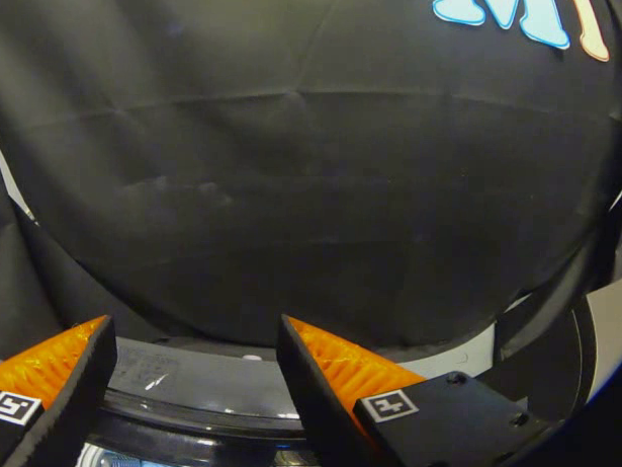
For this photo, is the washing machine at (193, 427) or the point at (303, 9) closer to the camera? The washing machine at (193, 427) is closest.
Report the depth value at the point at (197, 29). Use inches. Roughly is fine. It's 17 in away.
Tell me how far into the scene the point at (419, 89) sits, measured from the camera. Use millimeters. Its depth is about 571 mm.
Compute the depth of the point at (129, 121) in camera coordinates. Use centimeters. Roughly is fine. Roughly 50 cm from the viewpoint.
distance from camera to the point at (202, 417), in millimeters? About 252 mm.
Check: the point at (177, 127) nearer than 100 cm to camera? Yep
